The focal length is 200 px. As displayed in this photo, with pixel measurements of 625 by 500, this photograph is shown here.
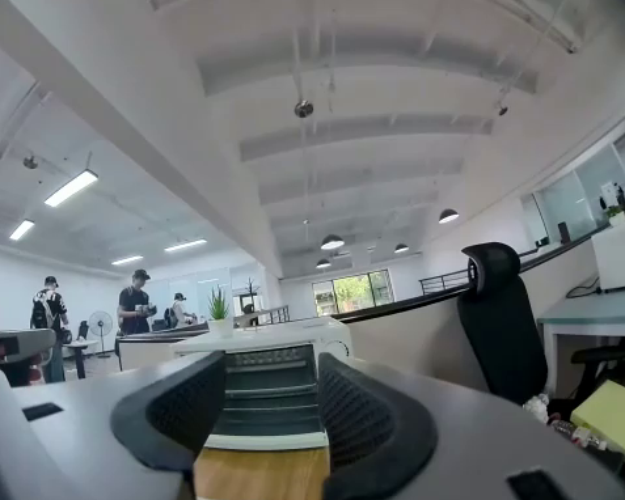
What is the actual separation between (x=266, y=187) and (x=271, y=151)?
3.405 ft

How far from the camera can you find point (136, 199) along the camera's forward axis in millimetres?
2928

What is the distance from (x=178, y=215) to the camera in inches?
153.81

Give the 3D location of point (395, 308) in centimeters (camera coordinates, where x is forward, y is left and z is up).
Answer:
(66.0, -28.7, -19.5)

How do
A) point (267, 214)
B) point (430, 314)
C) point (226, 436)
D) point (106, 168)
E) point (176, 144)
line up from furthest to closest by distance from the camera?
point (267, 214) > point (106, 168) > point (176, 144) > point (430, 314) > point (226, 436)

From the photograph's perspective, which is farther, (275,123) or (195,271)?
(195,271)

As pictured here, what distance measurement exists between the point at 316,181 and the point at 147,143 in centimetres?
354.9

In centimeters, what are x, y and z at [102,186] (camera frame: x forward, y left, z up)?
(223.6, 360.4, 121.5)

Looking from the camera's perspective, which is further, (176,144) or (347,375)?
(176,144)

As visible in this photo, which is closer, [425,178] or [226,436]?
[226,436]

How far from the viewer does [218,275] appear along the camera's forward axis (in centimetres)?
483.0

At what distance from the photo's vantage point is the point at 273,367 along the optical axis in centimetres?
55.6

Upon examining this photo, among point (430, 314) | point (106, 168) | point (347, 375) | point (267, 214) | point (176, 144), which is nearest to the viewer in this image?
point (347, 375)

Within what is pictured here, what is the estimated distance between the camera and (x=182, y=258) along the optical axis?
16.057 ft

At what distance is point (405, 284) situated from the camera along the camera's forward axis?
5866 millimetres

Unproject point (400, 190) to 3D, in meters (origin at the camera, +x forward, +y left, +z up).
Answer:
(5.035, -2.299, 1.534)

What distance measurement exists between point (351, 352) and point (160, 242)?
5899 mm

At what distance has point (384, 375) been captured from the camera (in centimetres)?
6.7

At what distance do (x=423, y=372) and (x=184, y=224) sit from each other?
519.9cm

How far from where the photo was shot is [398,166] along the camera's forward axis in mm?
4309

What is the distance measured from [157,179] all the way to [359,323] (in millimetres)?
1624

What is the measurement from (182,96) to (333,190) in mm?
3520

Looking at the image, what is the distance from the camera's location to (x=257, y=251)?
3.662 m
